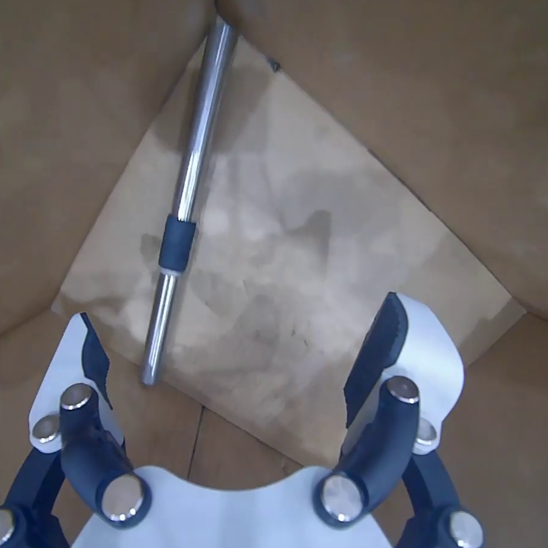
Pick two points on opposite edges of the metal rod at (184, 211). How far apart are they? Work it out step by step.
Real span ≈ 24.9 cm
Endpoints: (146, 384), (226, 22)
Span in pixels = √((226 − 146)² + (384 − 22)²) = 371 px
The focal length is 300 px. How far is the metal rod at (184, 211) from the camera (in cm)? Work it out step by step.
Distance = focal length × real span / span in pixels = 300 × 24.9 / 371 = 20.1 cm
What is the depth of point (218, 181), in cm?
19.7
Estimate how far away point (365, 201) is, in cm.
19.7
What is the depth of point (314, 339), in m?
0.231
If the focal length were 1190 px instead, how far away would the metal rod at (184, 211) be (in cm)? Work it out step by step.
Distance = focal length × real span / span in pixels = 1190 × 24.9 / 371 = 79.9 cm
